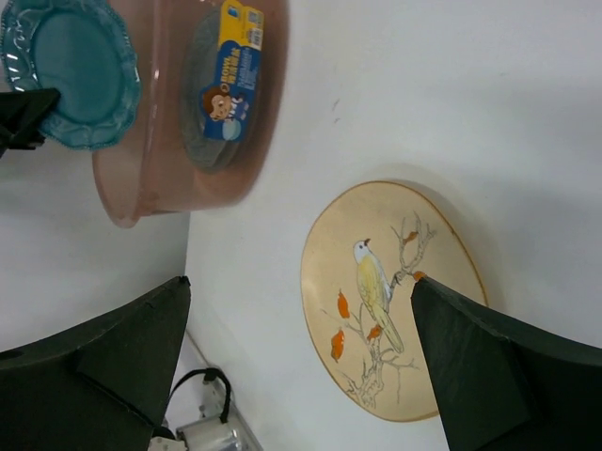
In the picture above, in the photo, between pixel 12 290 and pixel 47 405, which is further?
pixel 12 290

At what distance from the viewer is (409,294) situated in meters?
0.307

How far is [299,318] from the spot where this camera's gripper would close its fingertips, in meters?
0.305

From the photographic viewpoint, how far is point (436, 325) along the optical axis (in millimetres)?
122

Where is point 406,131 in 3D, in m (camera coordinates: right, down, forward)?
(0.083, -0.084, 0.311)

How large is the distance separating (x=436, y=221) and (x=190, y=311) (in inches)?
22.86

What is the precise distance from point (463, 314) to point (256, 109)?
40.2cm

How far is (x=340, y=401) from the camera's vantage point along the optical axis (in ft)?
1.284

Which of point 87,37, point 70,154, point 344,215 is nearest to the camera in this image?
point 344,215

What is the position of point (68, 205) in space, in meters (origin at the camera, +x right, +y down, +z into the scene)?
(-0.433, -0.045, 0.662)

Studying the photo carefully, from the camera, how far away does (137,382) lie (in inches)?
3.98

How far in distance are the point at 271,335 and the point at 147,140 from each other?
28.7 cm

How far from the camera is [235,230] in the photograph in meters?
0.561

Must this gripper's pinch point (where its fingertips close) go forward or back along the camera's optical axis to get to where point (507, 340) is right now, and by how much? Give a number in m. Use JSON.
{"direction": "back", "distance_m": 0.066}

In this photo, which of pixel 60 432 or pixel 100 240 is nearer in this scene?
pixel 60 432

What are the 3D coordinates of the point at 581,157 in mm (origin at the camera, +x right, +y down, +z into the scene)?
(161, -43, 215)

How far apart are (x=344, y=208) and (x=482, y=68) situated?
0.154 m

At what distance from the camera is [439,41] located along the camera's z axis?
0.932ft

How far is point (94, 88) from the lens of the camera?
0.474m

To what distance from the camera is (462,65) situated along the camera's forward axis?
0.270m

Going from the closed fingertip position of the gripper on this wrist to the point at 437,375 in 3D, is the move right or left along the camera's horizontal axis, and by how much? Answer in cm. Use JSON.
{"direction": "right", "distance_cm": 4.6}

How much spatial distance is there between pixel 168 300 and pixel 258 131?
1.269 feet

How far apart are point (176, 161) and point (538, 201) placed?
1.116 feet

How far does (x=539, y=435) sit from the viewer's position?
0.231ft

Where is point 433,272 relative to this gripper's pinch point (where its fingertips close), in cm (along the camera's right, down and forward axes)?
(10.0, 1.2, 13.9)

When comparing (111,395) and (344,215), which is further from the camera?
(344,215)

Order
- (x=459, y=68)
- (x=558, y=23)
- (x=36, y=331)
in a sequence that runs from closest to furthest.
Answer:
1. (x=558, y=23)
2. (x=459, y=68)
3. (x=36, y=331)
